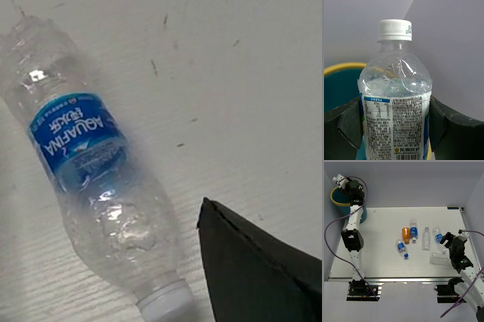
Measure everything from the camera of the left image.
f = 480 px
What's the depth to the Aquafina bottle at column 87, row 164?
roughly 288 mm
Guess how far point column 64, row 38 is from the lens.
roughly 334 mm
please estimate depth for point column 67, row 304
roughly 314 mm
Is point column 9, row 162 in excess of 760 mm from the lens?
nope
What's the distance from my viewpoint to point column 258, row 207?
roughly 324 mm
Estimate the camera's range to point column 38, row 60.
roughly 318 mm
need distance point column 9, row 162 to the Aquafina bottle at column 87, row 164
roughly 102 mm
